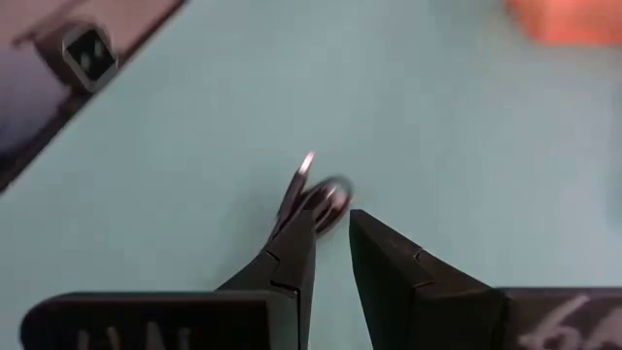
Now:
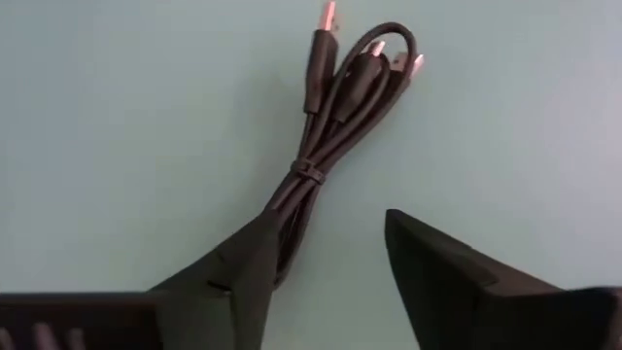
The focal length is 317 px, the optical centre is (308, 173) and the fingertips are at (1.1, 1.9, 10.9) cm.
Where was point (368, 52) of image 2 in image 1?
[327, 185]
